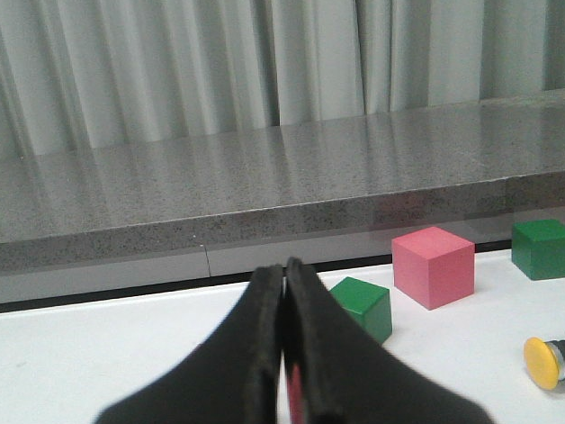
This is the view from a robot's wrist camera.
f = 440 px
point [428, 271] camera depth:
45 cm
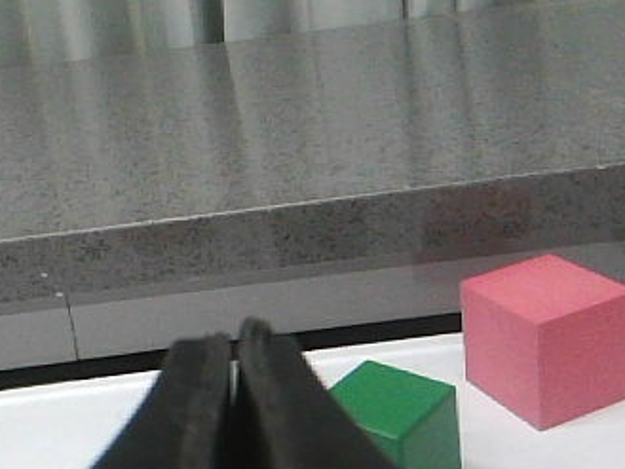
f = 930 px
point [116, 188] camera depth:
59 cm
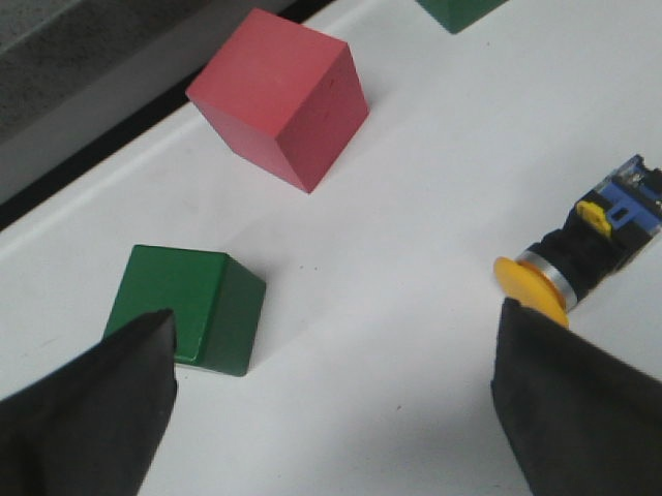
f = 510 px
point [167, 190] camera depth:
31 cm
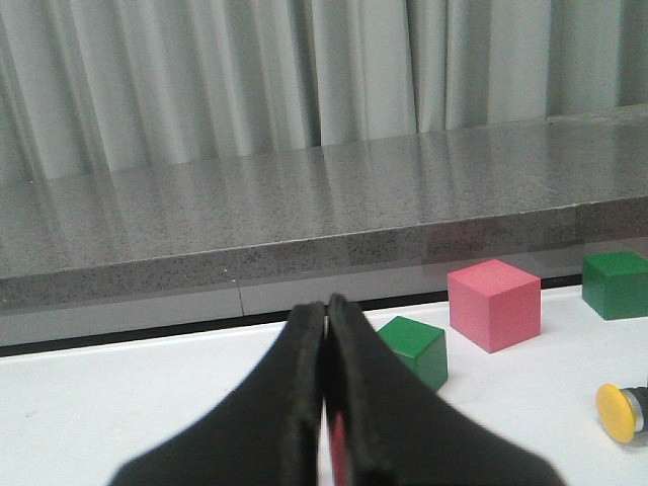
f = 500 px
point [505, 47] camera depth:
114 cm
